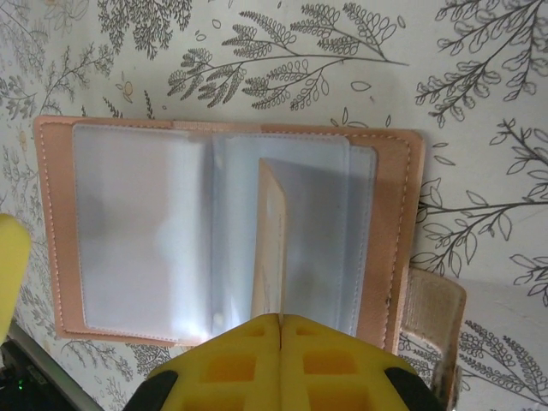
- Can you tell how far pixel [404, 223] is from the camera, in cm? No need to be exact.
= 10
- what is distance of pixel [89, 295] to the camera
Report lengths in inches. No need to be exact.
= 6
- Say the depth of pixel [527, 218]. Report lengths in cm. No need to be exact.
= 8
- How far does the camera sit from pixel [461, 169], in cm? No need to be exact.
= 9
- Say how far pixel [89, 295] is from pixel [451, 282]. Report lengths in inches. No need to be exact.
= 6
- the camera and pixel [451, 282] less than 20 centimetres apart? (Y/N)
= Y.
